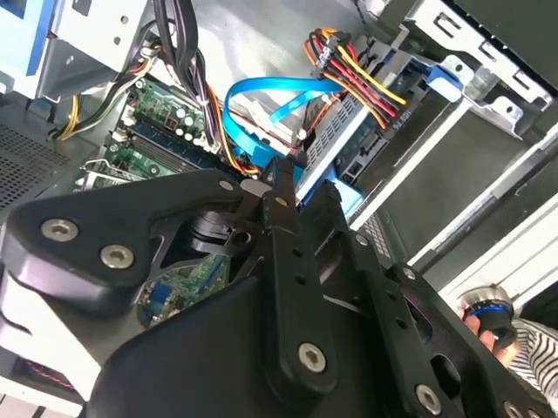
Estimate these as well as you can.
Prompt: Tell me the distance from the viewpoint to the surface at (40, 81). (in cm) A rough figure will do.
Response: 17

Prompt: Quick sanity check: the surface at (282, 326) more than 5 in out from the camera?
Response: no

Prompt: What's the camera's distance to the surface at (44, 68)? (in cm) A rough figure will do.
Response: 17

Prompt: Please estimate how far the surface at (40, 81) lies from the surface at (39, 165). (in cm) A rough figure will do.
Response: 15

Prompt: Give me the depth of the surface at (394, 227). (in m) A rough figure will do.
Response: 0.29

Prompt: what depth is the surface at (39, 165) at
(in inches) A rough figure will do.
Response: 11

